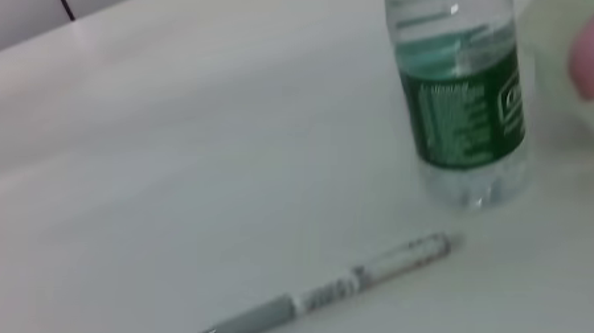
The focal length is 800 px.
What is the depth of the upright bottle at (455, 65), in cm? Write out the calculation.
Actual size ~ 5.7 cm
Opposite edges: (399, 72), (517, 59)
Apparent size = sqrt((517 - 399)**2 + (72 - 59)**2) = 119 px
Distance from the camera = focal length * actual size / apparent size = 800 * 5.7 / 119 = 38.3 cm
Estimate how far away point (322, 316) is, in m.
0.397
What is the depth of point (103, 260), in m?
0.471
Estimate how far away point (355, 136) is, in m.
0.515
